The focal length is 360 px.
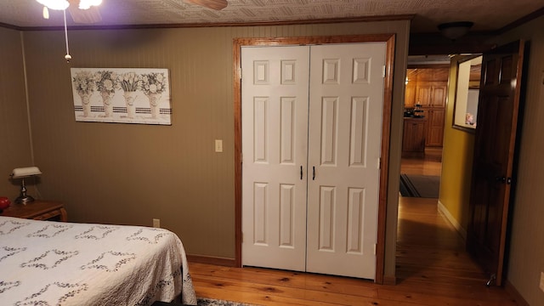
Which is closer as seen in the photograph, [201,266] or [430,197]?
[201,266]

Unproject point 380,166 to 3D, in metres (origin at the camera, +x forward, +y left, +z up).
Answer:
(2.99, -0.89, -0.11)

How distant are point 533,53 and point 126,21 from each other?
10.6ft

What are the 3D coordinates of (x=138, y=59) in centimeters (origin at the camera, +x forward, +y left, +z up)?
(330, 120, 84)

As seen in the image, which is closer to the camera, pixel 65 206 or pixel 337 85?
pixel 337 85

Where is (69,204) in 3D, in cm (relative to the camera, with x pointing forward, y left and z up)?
(365, 203, -51)

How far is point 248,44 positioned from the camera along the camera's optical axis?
3.07 m

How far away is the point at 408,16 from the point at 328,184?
4.76 ft

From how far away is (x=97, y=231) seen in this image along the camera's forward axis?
2391 millimetres

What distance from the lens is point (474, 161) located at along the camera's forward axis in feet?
11.9

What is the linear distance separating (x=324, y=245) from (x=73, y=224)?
1.98m

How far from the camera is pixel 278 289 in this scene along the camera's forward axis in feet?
9.84

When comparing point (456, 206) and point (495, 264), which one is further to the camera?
point (456, 206)

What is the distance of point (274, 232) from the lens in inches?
129

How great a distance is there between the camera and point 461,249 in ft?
12.7

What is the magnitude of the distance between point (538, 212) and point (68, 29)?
13.6 ft

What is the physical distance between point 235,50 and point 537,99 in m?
2.33

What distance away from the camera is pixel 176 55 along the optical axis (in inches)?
127

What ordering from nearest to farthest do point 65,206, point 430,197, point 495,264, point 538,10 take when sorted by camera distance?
1. point 538,10
2. point 495,264
3. point 65,206
4. point 430,197

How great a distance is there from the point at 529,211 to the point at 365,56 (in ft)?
5.52

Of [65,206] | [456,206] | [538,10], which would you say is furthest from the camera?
[456,206]

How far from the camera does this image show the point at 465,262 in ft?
11.7

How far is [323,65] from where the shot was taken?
9.77 ft
